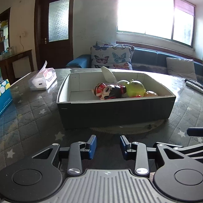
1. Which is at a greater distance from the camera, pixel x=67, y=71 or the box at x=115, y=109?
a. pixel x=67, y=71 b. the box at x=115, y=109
a
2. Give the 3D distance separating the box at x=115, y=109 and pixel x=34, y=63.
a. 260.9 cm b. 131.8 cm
a
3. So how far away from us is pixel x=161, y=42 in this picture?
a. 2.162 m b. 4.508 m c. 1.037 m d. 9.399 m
a
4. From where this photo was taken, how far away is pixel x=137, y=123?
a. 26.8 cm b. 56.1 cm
a
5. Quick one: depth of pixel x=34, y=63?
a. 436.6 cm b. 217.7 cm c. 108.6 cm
b
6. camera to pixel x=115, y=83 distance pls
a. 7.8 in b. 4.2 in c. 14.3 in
c
